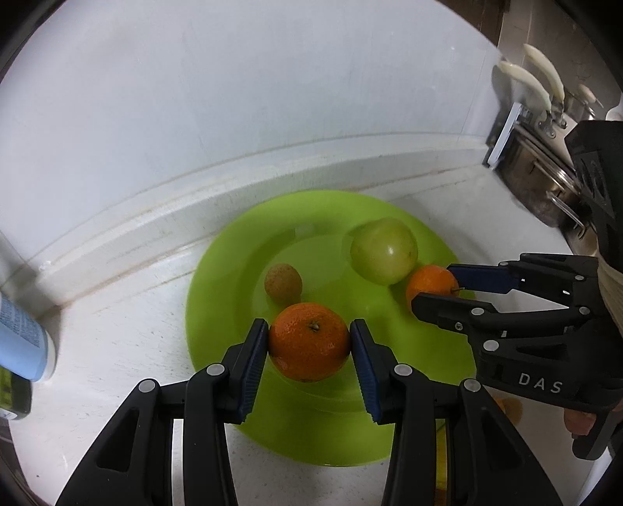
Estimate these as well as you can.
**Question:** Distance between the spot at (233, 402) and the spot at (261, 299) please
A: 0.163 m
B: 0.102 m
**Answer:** B

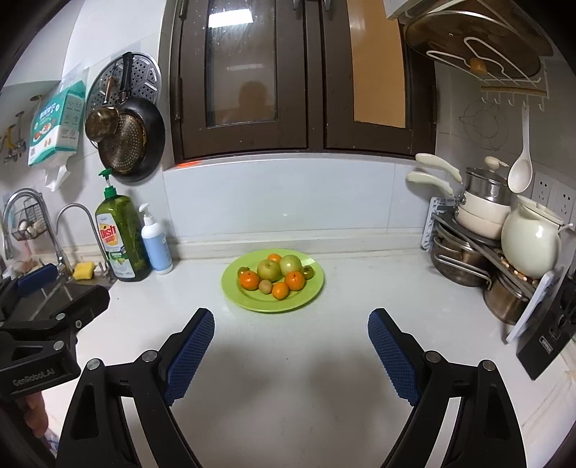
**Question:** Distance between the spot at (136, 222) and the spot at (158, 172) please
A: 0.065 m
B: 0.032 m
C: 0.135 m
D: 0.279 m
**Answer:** C

